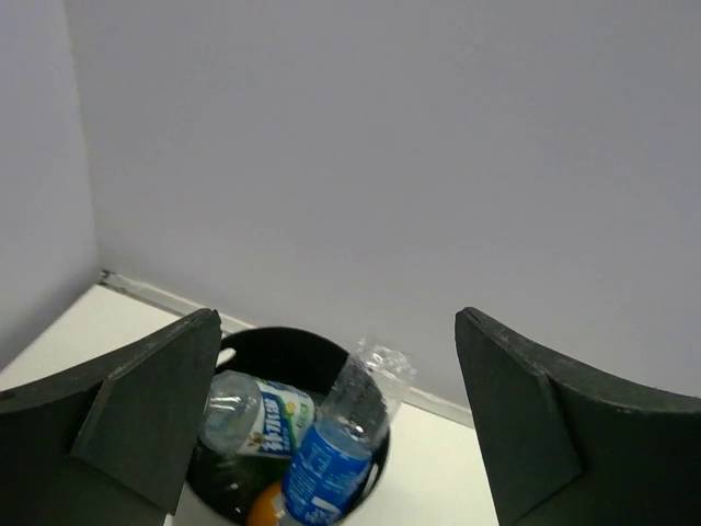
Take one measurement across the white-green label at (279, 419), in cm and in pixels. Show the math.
True span ≈ 6.1 cm
Edges: (271, 455), (287, 386)
Span in pixels = √((287 − 271)² + (455 − 386)²) = 71 px
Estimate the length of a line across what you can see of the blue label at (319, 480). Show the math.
True span ≈ 5.9 cm
Edges: (290, 465), (351, 497)
Span in pixels = √((351 − 290)² + (497 − 465)²) = 69 px
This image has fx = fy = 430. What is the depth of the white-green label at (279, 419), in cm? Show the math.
Depth = focal length × true span / span in pixels = 430 × 6.1 / 71 = 36.9 cm
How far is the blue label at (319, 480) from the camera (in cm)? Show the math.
Depth = focal length × true span / span in pixels = 430 × 5.9 / 69 = 36.8 cm
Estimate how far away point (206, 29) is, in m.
0.457
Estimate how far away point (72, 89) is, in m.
0.525
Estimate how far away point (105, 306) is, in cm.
67.8
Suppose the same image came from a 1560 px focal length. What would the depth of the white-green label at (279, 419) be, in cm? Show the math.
Depth = focal length × true span / span in pixels = 1560 × 6.1 / 71 = 134.0 cm
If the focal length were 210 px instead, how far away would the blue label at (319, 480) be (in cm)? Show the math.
Depth = focal length × true span / span in pixels = 210 × 5.9 / 69 = 18.0 cm
